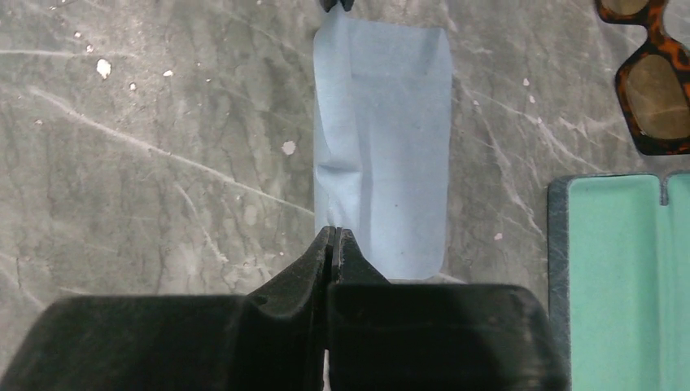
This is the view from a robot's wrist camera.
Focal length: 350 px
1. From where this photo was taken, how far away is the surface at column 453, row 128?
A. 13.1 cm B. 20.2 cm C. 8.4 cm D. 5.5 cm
B
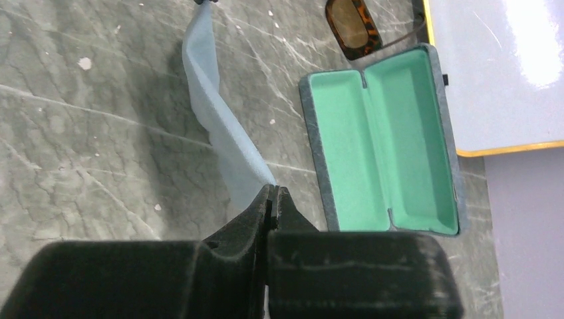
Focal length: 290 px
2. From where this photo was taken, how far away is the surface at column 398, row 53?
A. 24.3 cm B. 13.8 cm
A
